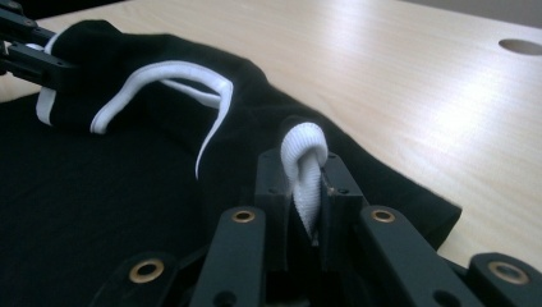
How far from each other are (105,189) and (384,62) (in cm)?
29.6

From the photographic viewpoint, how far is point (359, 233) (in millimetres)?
70

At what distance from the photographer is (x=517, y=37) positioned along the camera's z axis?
0.354 metres

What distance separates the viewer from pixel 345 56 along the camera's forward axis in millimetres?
319

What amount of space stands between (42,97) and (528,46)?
50.9 centimetres

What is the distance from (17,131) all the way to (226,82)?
18.5 centimetres

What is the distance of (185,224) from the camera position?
16.3 cm

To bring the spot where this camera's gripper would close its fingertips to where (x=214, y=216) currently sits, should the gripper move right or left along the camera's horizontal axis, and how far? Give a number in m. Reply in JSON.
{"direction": "left", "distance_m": 0.041}

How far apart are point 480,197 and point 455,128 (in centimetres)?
7.1

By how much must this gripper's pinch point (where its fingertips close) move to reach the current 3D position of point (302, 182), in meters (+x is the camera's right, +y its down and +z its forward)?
(0.002, 0.003, -0.021)

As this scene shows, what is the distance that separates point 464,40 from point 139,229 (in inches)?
16.44

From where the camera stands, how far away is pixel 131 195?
0.587ft

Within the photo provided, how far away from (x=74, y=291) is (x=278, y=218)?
0.109 m

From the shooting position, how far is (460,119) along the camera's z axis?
0.234m

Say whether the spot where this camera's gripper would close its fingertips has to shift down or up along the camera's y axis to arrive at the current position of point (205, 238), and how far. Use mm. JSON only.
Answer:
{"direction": "down", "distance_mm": 41}

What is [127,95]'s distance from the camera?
8.11 inches

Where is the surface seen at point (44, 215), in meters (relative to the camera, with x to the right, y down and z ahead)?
(-0.139, 0.038, 0.169)

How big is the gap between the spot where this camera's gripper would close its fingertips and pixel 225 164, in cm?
6.5

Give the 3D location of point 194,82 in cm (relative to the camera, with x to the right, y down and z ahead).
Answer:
(-5.2, -4.9, 19.1)

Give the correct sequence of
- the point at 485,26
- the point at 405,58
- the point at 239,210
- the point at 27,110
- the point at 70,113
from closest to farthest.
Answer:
the point at 239,210 < the point at 70,113 < the point at 27,110 < the point at 405,58 < the point at 485,26

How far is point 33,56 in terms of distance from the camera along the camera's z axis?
0.180 metres

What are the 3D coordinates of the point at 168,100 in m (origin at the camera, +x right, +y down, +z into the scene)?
(-0.075, -0.039, 0.205)

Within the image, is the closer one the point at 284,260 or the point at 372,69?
the point at 284,260

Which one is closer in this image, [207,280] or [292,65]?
[207,280]

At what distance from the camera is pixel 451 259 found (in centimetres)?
14.1

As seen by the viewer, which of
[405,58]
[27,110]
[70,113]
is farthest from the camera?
[405,58]

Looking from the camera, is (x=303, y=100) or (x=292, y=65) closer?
(x=303, y=100)
